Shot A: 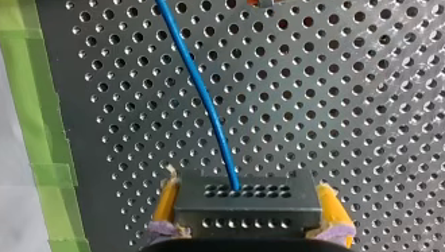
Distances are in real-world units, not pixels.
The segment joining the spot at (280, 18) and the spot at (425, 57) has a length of 0.123 metres.
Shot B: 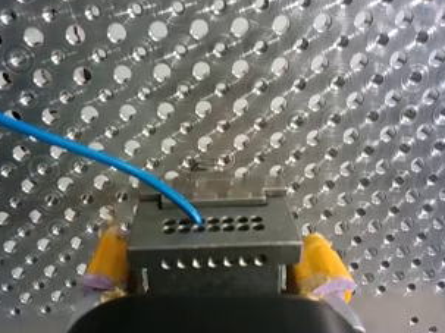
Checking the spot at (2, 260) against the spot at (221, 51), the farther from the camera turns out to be the spot at (2, 260).
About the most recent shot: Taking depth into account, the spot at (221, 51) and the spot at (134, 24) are 0.044 metres apart.
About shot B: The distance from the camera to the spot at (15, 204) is 0.253 metres.
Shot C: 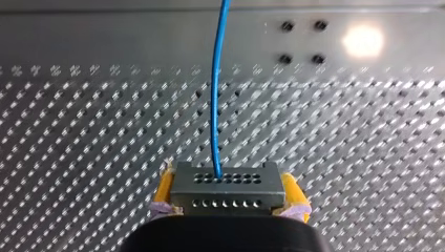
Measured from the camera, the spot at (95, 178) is 0.354 metres away.
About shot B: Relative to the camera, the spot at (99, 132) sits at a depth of 0.236 metres.
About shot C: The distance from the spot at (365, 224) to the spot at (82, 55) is 0.350 metres.
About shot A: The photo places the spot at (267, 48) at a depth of 0.337 metres.
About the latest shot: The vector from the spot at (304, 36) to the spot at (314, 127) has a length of 0.090 metres.
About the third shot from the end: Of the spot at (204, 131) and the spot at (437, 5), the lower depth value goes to the spot at (437, 5).
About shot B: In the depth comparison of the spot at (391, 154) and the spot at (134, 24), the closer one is the spot at (134, 24).
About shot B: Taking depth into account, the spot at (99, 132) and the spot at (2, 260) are 0.108 metres apart.
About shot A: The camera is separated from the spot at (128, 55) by 0.351 metres.
